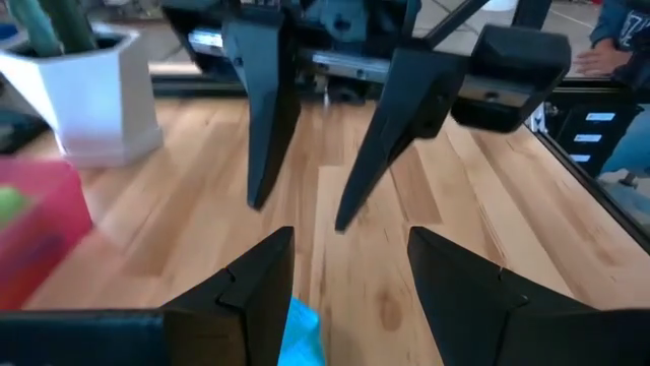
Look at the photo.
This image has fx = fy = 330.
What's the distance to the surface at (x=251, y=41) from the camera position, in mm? 147 millimetres
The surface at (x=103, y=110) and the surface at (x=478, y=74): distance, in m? 0.402 metres
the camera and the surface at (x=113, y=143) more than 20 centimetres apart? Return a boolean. true
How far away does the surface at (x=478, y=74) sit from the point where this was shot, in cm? 14.8 centimetres
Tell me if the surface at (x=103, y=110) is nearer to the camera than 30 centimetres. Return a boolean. false
